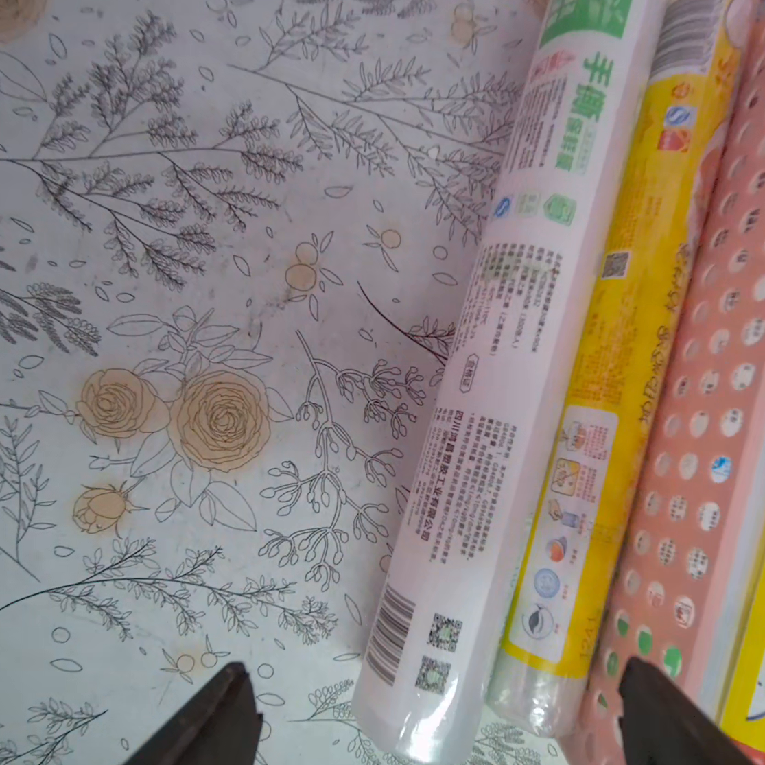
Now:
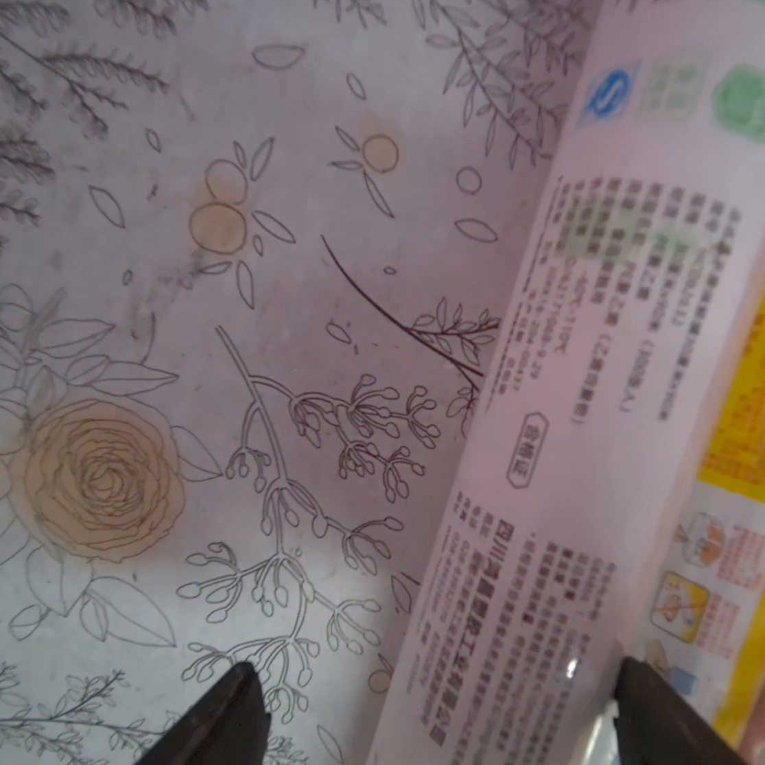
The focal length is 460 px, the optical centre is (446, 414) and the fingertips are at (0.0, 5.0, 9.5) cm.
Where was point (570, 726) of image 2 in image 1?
[498, 519]
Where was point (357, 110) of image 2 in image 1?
[378, 217]
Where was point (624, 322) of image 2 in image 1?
[511, 306]
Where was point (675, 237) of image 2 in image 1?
[532, 267]
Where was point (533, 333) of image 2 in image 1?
[471, 317]
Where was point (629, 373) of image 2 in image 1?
[515, 329]
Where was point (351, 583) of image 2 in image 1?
[370, 492]
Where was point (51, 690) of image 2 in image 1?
[175, 558]
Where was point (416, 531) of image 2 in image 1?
[410, 457]
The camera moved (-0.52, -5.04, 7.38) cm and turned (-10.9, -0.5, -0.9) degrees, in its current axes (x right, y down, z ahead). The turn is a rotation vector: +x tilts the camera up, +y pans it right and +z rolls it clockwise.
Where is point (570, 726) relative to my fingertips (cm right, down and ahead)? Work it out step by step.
Match in image 1: (498, 519)
Lens distortion: small
Without the rotation = (498, 519) rotated by (10.9, 0.5, 0.9) degrees = (500, 431)
Disparity in y = 431 − 726 = -295 px
Pixels from centre = 431 − 414 = 17 px
Depth = (focal length × move down − pixels from centre × move ahead) ÷ disparity = (460 × (-5.04) − 17 × 7.38) ÷ (-295) = (-2318.4 − 125.46) ÷ (-295) = -2443.86 ÷ (-295) = 8.3 cm
Right of the camera ≈ 2.2 cm
Down from the camera ≈ 5.3 cm
From the fingertips = (right, down, depth) − fingertips = (2.2, 5.3, 8.3) − (0.0, 5.0, 9.5) = (2.2, 0.3, -1.2) cm
If I closed now, would that point be between the fingertips? maybe
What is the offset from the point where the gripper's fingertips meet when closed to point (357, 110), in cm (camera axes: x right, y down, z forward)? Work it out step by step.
Match in image 1: (378, 217)
Lens distortion: small
Without the rotation = (378, 217) rotated by (10.9, 0.5, 0.9) degrees = (379, 102)
Disparity in x = 379 − 357 = 22 px
Pixels from centre = 379 − 446 = -67 px
Depth = (focal length × move right − pixels from centre × move ahead) ÷ disparity = (460 × (-0.52) − (-67) × 7.38) ÷ 22 = (-239.2 − (-494.46)) ÷ 22 = 255.26 ÷ 22 = 11.6 cm
Right of the camera ≈ -2.3 cm
Down from the camera ≈ -7.2 cm
From the fingertips = (right, down, depth) − fingertips = (-2.3, -7.2, 11.6) − (0.0, 5.0, 9.5) = (-2.3, -12.2, 2.1) cm
If I closed now, would that point be between the fingertips? no
